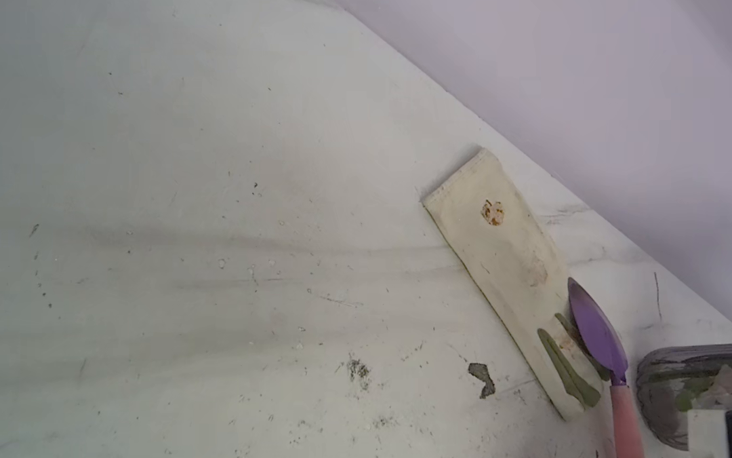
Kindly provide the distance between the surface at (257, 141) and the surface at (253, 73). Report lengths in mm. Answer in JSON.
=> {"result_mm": 57}
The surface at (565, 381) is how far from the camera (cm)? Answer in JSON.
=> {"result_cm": 41.7}
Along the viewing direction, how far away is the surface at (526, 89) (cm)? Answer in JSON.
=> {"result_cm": 50.4}
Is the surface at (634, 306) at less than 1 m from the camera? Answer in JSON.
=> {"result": true}
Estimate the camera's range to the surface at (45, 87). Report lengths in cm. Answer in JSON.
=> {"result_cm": 27.7}
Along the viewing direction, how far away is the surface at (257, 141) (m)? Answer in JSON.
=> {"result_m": 0.343}
